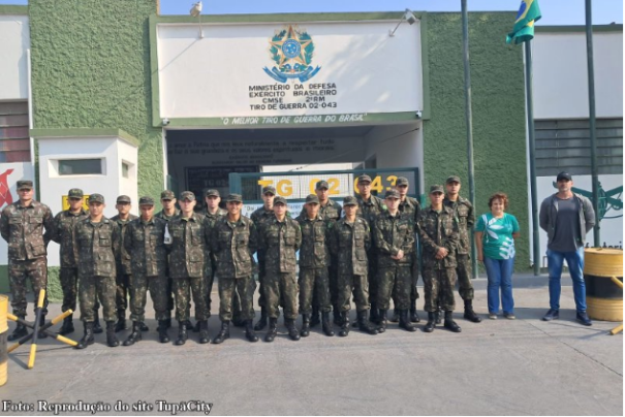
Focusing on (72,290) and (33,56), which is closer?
(72,290)

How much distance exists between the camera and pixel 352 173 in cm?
880

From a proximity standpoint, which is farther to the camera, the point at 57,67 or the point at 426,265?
the point at 57,67

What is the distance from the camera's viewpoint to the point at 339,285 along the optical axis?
19.3 feet

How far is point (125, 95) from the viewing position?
878 centimetres

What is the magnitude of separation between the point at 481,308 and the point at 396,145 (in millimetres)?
4820

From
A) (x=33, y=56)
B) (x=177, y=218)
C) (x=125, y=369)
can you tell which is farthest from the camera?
(x=33, y=56)

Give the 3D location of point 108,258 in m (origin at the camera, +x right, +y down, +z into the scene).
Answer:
(-2.34, 0.58, 5.66)

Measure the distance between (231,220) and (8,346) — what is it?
297 cm

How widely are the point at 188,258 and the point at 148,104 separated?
4.28 metres

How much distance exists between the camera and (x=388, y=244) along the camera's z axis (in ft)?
19.3

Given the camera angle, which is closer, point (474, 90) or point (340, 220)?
point (340, 220)

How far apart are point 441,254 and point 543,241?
4424 millimetres

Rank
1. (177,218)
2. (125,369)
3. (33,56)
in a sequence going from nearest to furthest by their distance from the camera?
(125,369) < (177,218) < (33,56)

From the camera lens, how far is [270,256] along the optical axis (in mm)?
5730

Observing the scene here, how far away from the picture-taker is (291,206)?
351 inches

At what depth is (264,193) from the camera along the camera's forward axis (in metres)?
6.09

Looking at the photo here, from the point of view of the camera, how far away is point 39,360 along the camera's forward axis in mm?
5242

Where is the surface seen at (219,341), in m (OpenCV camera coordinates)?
(-1.06, 1.51, 5.62)

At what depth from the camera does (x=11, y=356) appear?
537 centimetres

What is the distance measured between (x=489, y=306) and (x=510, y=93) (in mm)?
4685

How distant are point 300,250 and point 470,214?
7.36 feet

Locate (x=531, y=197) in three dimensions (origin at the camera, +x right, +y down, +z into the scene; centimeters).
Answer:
(402, -20, 905)
